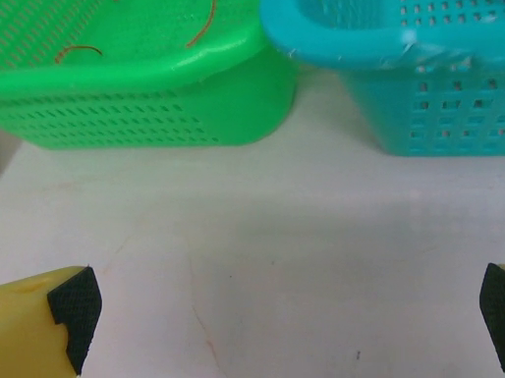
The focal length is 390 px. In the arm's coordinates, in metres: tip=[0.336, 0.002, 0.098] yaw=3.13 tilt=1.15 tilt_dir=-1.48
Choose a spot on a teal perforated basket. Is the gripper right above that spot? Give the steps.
Teal perforated basket: pixel (479, 103)
Where the gripper would land: (336, 356)
Gap right in the picture ≈ 0.066 m
Gap up in the picture ≈ 0.066 m
Picture right, in the arm's axes = (cos(yaw), sin(yaw)) = (cos(3.13), sin(3.13)) = (-1.000, 0.012)
Picture up, in the arm's axes = (-sin(yaw), cos(yaw)) = (-0.012, -1.000)
Move = gap right · picture right + gap up · picture up = 0.066 · (-1.000, 0.012) + 0.066 · (-0.012, -1.000) = (-0.067, -0.065) m
Goal = tip + move = (0.336, 0.002) + (-0.067, -0.065) = (0.269, -0.063) m
Distance to move = √((-0.067)² + (-0.065)²) = 0.093 m
Lined up (within 0.02 m)? 0.093 ≥ 0.02, so no
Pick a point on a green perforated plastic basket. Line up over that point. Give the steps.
Green perforated plastic basket: pixel (136, 113)
Where the gripper would land: (336, 356)
Gap right in the picture ≈ -0.082 m
Gap up in the picture ≈ 0.099 m
Picture right, in the arm's axes = (cos(yaw), sin(yaw)) = (cos(3.13), sin(3.13)) = (-1.000, 0.012)
Picture up, in the arm's axes = (-sin(yaw), cos(yaw)) = (-0.012, -1.000)
Move = gap right · picture right + gap up · picture up = -0.082 · (-1.000, 0.012) + 0.099 · (-0.012, -1.000) = (0.081, -0.100) m
Goal = tip + move = (0.336, 0.002) + (0.081, -0.100) = (0.417, -0.098) m
Distance to move = √(0.081² + (-0.100)²) = 0.129 m
Lined up before the move (within 0.02 m)? 0.129 ≥ 0.02, so no
